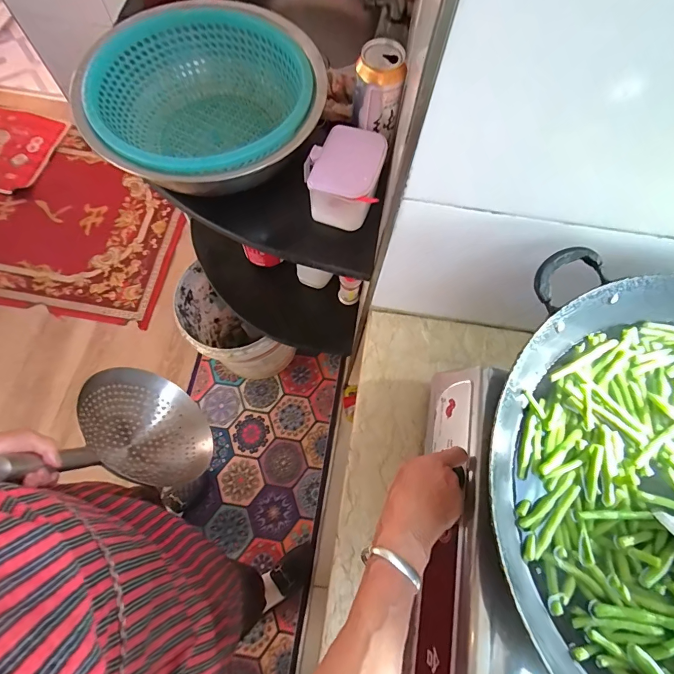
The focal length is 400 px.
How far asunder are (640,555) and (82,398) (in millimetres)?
831

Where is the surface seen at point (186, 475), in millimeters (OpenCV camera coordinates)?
(-292, 268, 768)

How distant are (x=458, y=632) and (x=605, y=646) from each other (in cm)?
15.1

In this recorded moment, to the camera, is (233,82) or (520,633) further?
(233,82)

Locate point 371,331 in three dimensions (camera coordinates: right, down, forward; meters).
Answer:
(0.055, -0.009, 0.638)

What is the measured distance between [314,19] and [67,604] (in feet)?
4.28

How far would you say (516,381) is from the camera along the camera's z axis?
14.34 inches

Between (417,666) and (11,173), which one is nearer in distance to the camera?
(417,666)

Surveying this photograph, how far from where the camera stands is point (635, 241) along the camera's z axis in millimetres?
414

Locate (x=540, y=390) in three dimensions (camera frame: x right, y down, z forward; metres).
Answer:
(0.203, 0.053, 0.394)

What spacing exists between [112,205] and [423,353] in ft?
4.64

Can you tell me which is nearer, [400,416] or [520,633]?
[520,633]

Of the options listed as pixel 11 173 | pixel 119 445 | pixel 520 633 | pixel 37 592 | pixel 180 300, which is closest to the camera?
pixel 37 592

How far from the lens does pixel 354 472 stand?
0.56 metres

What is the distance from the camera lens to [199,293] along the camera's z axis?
3.626ft

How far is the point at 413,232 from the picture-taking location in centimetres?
45.0

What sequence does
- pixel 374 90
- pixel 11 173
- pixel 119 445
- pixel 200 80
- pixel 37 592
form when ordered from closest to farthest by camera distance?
pixel 37 592 → pixel 374 90 → pixel 200 80 → pixel 119 445 → pixel 11 173

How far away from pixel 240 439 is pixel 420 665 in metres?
0.88

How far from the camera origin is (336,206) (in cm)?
56.8

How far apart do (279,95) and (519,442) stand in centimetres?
64.1

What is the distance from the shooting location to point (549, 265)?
386mm

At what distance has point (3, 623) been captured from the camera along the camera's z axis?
21.5 cm

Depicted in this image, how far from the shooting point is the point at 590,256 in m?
0.40
